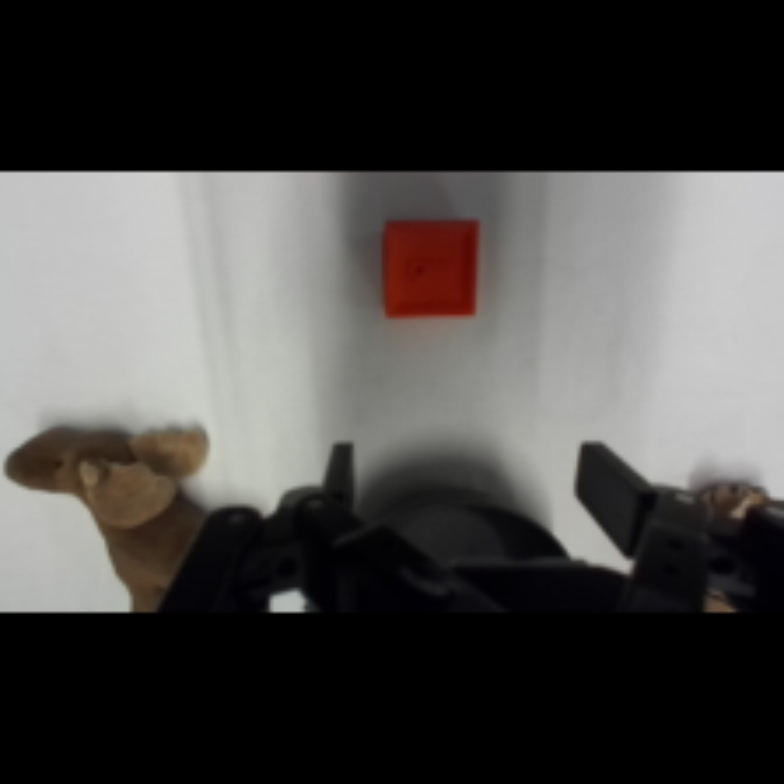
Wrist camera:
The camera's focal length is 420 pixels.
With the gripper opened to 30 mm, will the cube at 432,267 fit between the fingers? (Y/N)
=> N
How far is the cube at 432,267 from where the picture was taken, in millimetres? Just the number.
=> 256
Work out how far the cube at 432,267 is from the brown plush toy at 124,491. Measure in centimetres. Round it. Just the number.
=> 25
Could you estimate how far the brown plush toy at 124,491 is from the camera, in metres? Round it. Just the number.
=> 0.28
